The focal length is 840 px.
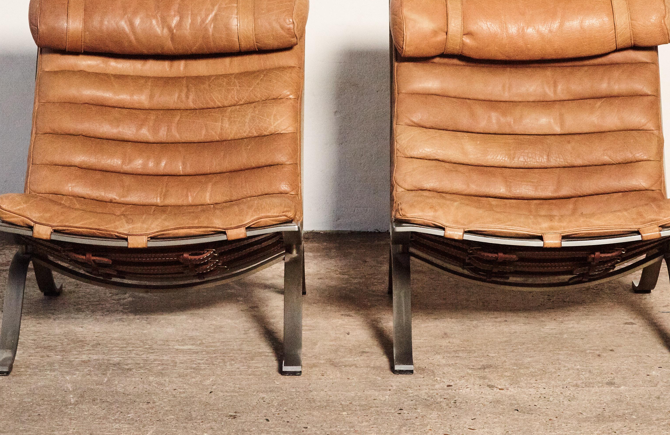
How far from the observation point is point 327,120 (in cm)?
344

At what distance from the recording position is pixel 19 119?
3.45 meters

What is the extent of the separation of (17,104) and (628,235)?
250 cm

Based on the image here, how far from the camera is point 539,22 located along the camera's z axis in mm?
2546

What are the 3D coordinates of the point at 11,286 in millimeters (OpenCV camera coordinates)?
(-914, 193, 2396)

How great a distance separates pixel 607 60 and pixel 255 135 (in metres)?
1.13

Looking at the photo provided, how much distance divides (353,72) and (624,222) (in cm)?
156

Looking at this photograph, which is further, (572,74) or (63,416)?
(572,74)

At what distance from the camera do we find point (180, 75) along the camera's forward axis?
105 inches

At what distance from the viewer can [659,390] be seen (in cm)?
224

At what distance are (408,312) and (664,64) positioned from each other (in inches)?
69.1

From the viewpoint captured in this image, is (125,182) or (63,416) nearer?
(63,416)

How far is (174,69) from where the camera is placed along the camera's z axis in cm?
267

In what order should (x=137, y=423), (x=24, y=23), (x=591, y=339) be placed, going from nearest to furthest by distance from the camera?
1. (x=137, y=423)
2. (x=591, y=339)
3. (x=24, y=23)

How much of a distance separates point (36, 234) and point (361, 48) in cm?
169

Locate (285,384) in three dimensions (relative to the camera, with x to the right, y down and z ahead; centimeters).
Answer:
(-13, 45, 229)

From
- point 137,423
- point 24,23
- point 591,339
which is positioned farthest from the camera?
point 24,23

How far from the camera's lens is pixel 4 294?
2.73m

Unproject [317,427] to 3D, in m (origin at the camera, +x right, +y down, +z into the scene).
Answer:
(-0.04, 0.51, 2.08)

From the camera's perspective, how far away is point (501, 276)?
7.56 ft

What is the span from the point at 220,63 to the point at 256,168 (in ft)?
1.28

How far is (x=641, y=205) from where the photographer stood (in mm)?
2298
